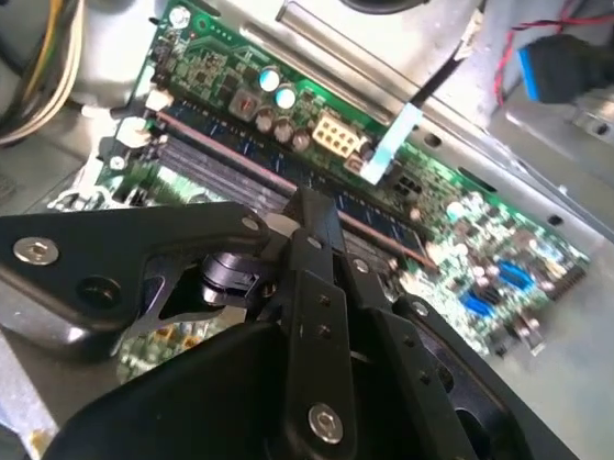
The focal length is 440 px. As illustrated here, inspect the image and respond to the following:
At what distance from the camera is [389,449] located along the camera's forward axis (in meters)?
0.071

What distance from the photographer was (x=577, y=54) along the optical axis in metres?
0.143

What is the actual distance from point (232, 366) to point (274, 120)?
0.133 meters

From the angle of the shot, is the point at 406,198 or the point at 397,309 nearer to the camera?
the point at 397,309

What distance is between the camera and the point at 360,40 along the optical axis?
0.625ft

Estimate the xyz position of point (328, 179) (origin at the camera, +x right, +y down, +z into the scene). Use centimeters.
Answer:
(1.0, -2.3, 20.0)

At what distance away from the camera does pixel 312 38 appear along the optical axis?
7.43 inches

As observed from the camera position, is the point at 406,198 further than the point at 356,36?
Yes

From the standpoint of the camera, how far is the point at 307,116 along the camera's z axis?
19.1 centimetres

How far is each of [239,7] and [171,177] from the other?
8.2 centimetres

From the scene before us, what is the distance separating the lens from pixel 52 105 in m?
0.184

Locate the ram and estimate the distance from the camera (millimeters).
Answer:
(221,144), 172 millimeters

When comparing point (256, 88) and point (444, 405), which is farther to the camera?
point (256, 88)

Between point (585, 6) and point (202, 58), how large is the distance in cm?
16.3

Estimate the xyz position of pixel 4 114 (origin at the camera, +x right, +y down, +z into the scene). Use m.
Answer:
(-0.129, -0.049, 0.180)

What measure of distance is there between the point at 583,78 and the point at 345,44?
9.4 cm

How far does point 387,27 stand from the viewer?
188 mm

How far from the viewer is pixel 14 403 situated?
0.207 feet
